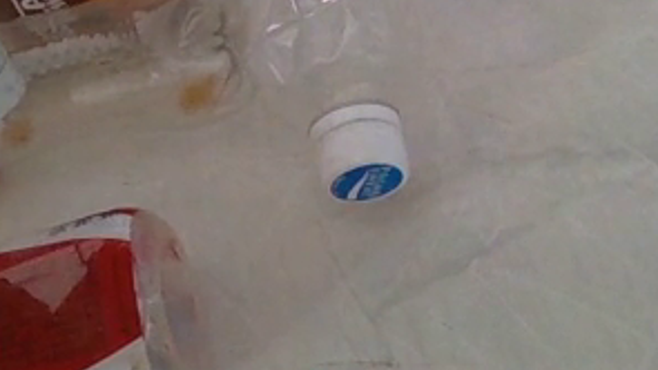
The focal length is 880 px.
Question: Is this statement true or false: the blue-and-white cap @ (364, 154) is not to the right of the red-labelled bottle @ (68, 333)?
Answer: False

Question: If the red-labelled bottle @ (68, 333) and the blue-and-white cap @ (364, 154) got mixed up and traded places, where would the blue-and-white cap @ (364, 154) sit relative to the red-labelled bottle @ (68, 333) afterward, left or right?
Answer: Left

